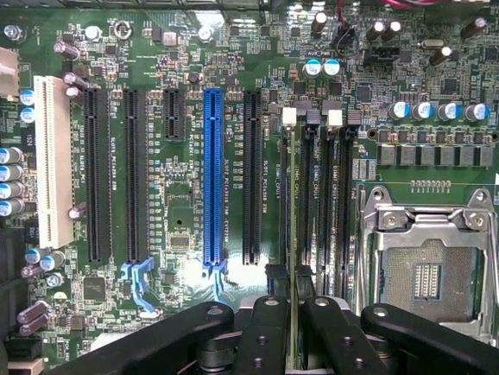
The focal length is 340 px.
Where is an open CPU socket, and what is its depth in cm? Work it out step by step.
Pixel: (430, 271)
Edges: (359, 264), (498, 268)
Size in pixels = √((498 - 359)² + (268 - 264)²) = 139 px
Real size ≈ 7.5 cm
Distance = focal length · real size / size in pixels = 340 · 7.5 / 139 = 18.3 cm
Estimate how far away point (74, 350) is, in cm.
19.0
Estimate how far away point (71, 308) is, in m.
0.19
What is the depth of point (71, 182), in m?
0.18
